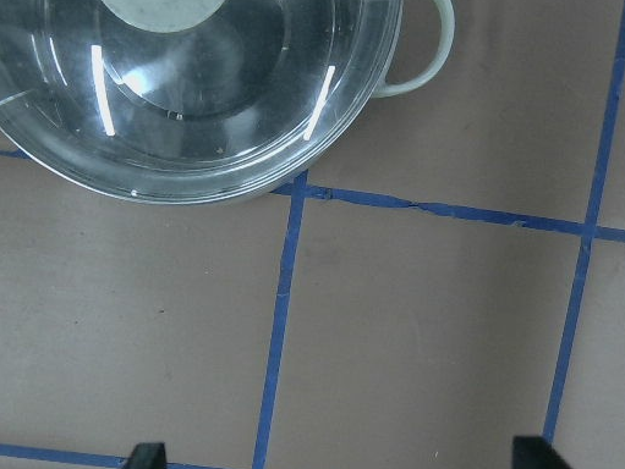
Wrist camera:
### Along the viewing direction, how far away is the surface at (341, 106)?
The surface at (341, 106) lies at roughly 31.6 centimetres from the camera.

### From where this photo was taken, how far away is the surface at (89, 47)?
The surface at (89, 47) appears at a camera distance of 37.9 centimetres.

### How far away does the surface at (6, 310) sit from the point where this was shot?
The surface at (6, 310) lies at roughly 43.3 centimetres from the camera.

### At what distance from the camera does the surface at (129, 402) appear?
The distance from the camera to the surface at (129, 402) is 44.7 centimetres.

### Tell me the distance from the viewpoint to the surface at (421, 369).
The camera is separated from the surface at (421, 369) by 46.4 centimetres.

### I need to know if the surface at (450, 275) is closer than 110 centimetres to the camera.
yes

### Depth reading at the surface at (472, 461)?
Looking through the camera, the surface at (472, 461) is about 47.5 centimetres away.

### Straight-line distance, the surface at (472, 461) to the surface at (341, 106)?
The Euclidean distance from the surface at (472, 461) to the surface at (341, 106) measures 32.6 centimetres.

